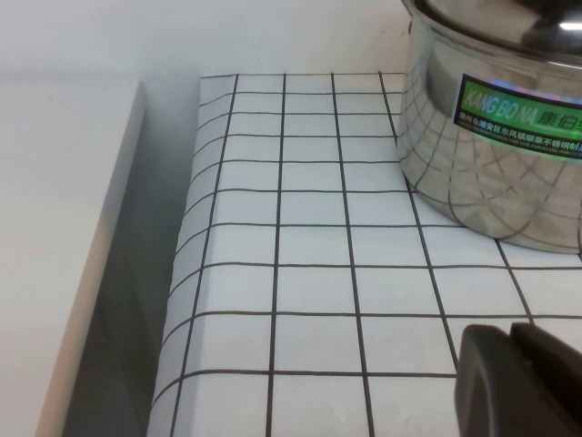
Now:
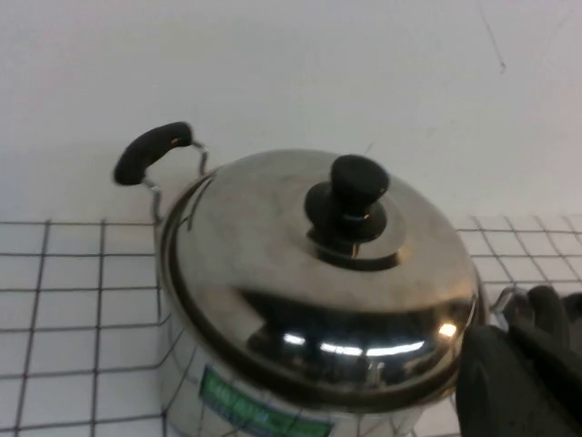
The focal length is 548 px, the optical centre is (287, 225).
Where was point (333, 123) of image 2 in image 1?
out of view
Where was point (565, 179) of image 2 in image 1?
out of view
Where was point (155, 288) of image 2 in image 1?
[383, 114]
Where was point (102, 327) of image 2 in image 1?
[341, 136]
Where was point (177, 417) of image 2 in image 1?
[426, 179]
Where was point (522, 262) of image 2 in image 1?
out of view
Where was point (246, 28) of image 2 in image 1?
out of view
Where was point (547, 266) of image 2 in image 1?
out of view
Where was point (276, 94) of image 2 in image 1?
out of view
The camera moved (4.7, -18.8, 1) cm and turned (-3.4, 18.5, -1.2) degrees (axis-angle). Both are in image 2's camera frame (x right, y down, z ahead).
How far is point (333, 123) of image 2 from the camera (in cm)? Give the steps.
Same point in image 1: out of view, so can't triangulate
Depth ≈ 55.2 cm
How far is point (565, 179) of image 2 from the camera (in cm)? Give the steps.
Same point in image 1: out of view, so can't triangulate
Depth ≈ 69.9 cm
